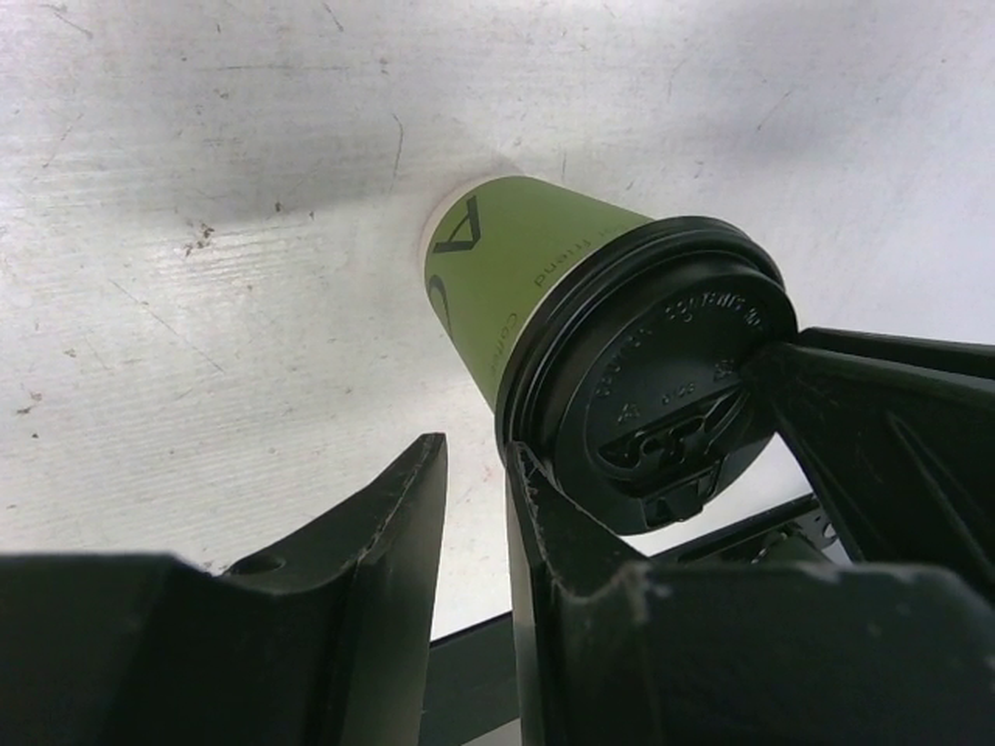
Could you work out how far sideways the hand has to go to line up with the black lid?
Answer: 1.4 in right.
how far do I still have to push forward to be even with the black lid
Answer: 0.4 in.
